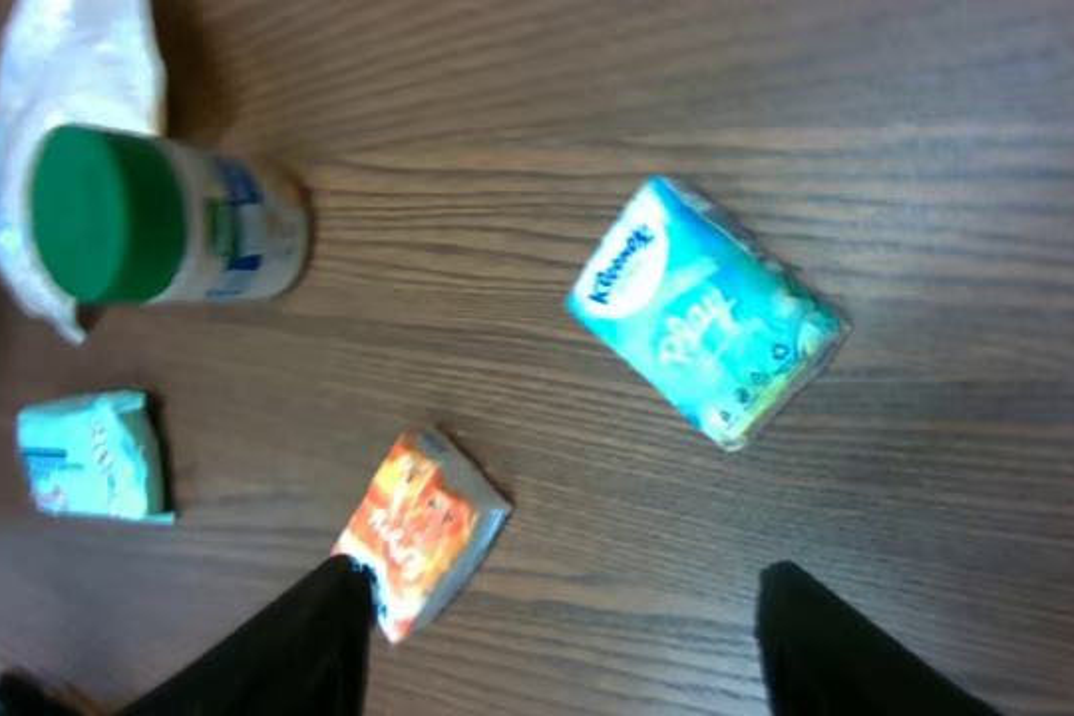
Operator: Length of the teal packet located at (693,305) (longest side)? Answer in metres.
Robot: 0.075 m.
Operator: How wide should I open the fingers to get around the green-lidded jar? Answer in metres.
Robot: 0.061 m.
Operator: Would the teal packet located at (693,305) make it through a 0.09 m-wide passage?
Robot: Yes.
Operator: How far does the camera sit from the green-lidded jar? Answer in metres.
Robot: 0.237 m.
Operator: Range to the teal packet located at (693,305)? Answer in metres.
Robot: 0.190 m.
